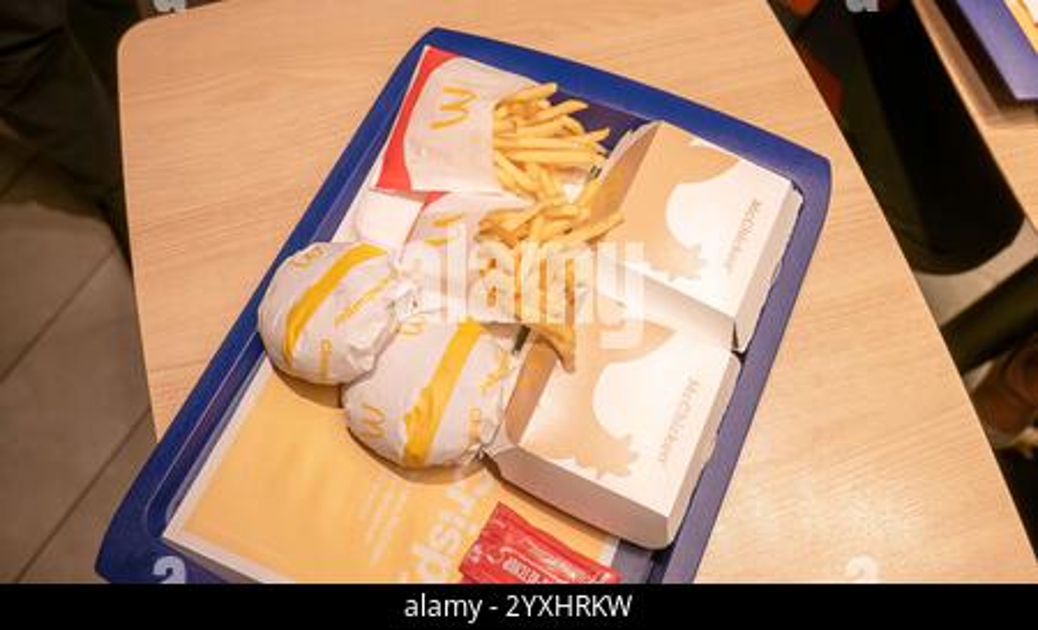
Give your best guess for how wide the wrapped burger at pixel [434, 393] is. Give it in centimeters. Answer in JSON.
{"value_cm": 10.6}
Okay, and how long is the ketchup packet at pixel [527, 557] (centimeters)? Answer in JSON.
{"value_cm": 9.2}
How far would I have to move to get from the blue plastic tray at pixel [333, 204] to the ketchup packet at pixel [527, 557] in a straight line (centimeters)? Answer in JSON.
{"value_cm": 26.9}
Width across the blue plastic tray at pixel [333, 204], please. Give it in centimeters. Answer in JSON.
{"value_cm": 34.2}
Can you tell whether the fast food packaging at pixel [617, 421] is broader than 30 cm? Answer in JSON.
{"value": false}
